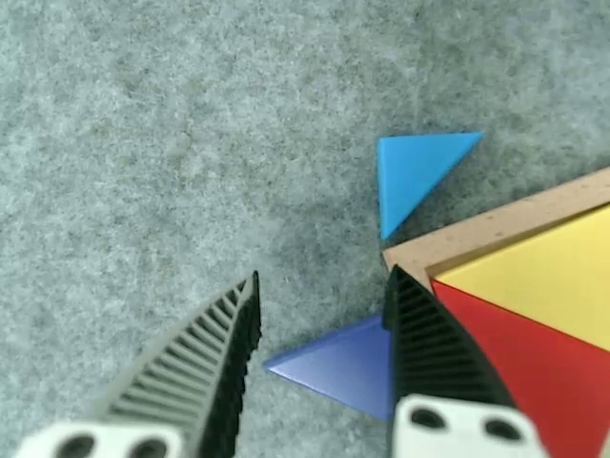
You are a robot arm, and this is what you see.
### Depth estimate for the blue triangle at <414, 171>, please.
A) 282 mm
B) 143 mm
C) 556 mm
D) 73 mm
B

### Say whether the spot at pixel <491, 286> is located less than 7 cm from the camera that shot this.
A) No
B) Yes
A

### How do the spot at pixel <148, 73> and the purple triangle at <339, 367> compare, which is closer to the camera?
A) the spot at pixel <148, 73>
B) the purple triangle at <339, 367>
B

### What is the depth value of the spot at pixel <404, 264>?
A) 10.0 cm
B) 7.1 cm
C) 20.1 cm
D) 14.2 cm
D

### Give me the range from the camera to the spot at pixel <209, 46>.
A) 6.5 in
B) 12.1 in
A

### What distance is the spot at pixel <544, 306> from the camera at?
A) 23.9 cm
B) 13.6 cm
B

